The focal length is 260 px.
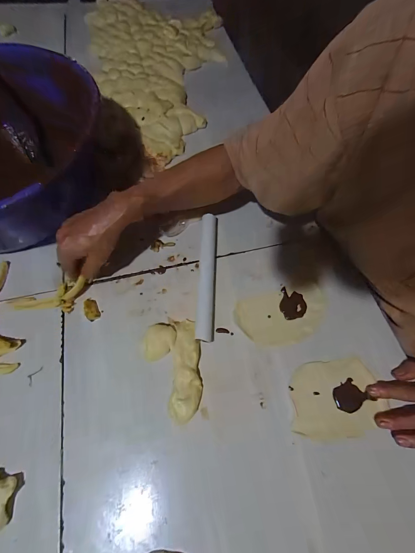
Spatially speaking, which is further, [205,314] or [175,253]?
[175,253]

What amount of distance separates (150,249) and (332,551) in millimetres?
595

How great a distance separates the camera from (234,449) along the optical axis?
1.988 feet

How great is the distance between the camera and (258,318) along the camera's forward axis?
1.331ft

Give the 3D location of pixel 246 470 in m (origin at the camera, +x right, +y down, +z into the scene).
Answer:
(0.087, 0.431, 0.566)

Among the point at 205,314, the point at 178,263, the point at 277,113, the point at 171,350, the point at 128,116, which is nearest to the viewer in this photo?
the point at 277,113

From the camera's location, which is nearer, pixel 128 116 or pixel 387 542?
pixel 387 542

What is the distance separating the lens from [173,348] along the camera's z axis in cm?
37.1

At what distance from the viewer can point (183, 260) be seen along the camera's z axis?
44.9 cm

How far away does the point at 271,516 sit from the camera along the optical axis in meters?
0.483

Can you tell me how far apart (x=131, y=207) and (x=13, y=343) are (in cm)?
27.5

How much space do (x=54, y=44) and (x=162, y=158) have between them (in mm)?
537

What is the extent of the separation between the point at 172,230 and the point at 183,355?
0.735ft

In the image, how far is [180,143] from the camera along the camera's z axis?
575 millimetres

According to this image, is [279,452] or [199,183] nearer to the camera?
[199,183]

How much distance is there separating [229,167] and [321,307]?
257mm

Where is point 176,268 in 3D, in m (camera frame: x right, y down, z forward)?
(-0.055, -0.013, 0.445)

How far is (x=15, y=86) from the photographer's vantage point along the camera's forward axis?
0.500 meters

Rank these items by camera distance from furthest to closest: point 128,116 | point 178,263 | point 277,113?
point 128,116 → point 178,263 → point 277,113

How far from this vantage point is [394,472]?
0.517 metres

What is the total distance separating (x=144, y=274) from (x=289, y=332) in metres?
0.257

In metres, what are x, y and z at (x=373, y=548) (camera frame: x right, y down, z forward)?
(0.273, 0.447, 0.421)

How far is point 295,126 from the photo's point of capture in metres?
0.277
